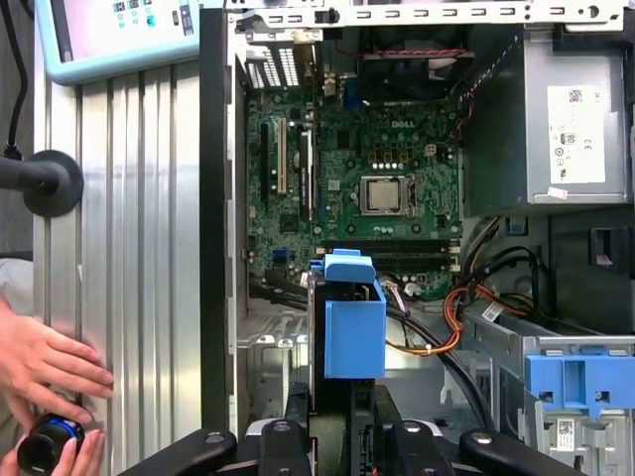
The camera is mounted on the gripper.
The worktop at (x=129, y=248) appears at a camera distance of 18.9 inches.
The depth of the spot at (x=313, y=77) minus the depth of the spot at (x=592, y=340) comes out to 4.1 inches.
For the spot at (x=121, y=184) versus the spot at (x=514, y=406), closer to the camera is the spot at (x=514, y=406).
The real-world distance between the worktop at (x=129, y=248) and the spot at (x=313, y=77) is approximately 11.7 inches.
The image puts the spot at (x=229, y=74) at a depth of 12.1 inches.
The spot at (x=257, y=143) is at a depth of 18.0 inches.
